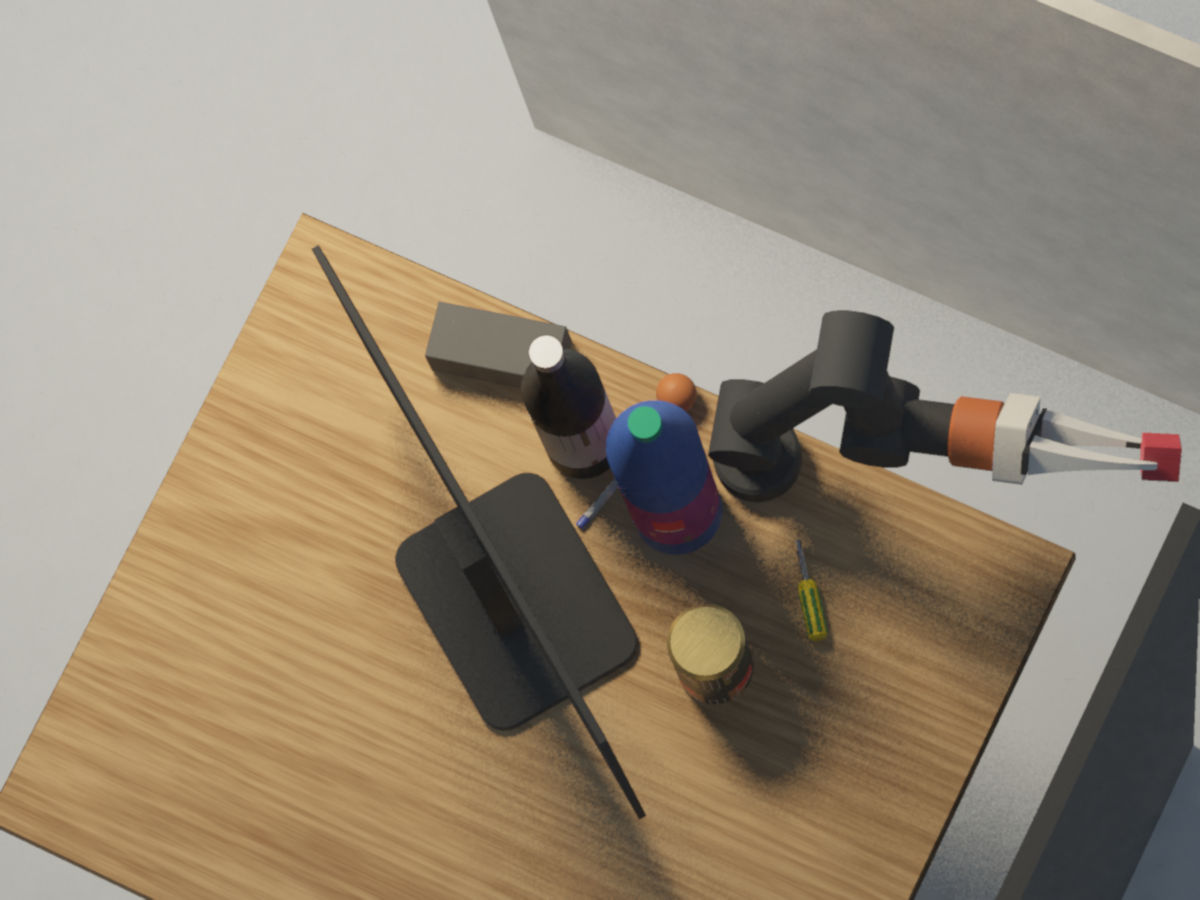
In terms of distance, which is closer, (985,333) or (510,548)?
(510,548)

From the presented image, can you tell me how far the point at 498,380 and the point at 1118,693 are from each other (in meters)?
0.771

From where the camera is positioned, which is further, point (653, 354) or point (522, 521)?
point (653, 354)

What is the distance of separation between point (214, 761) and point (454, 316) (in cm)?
49.2

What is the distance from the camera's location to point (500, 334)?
456.9cm

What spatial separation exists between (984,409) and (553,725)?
0.541 meters

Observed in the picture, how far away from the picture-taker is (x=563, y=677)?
161.22 inches

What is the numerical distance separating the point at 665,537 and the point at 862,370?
418 millimetres

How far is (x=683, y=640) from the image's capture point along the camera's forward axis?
440.3cm

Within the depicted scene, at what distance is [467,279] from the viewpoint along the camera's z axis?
535.5cm

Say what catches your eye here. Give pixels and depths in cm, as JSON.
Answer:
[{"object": "can", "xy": [710, 654], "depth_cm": 439.6}, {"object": "screwdriver", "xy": [810, 601], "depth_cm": 449.4}]

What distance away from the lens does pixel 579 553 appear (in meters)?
4.542

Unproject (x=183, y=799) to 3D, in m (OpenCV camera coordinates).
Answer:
(-0.403, 0.338, 4.529)

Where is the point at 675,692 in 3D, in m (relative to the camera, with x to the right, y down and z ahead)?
(0.073, 0.233, 4.503)

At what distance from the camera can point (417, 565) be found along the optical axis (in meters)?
4.557

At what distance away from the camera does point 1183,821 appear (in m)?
5.091

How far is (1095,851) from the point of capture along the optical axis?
4.563 meters

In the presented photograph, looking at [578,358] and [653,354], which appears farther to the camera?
[653,354]
